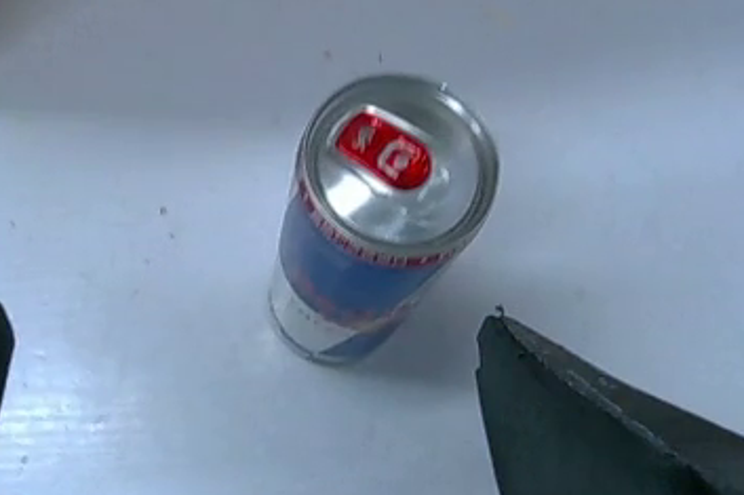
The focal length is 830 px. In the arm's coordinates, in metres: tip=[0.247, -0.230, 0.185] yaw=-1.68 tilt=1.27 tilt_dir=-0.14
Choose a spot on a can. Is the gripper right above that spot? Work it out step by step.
Can: at (395, 163)
Spot straight below the gripper: (205, 453)
Error right in the picture ~ 0.040 m
Error up in the picture ~ 0.057 m
Picture right, in the arm's axes = (cos(yaw), sin(yaw)) = (cos(-1.68), sin(-1.68)) = (-0.109, -0.994)
Picture up, in the arm's axes = (-sin(yaw), cos(yaw)) = (0.994, -0.109)
Move = error right * picture right + error up * picture up = 0.040 * (-0.109, -0.994) + 0.057 * (0.994, -0.109) = (0.052, -0.046) m
Target = tip + move = (0.247, -0.230) + (0.052, -0.046) = (0.299, -0.276) m
Length of the move = sqrt(0.052**2 + (-0.046)**2) = 0.069 m
Lined up (within 0.02 m)? 0.069 >= 0.02, so no
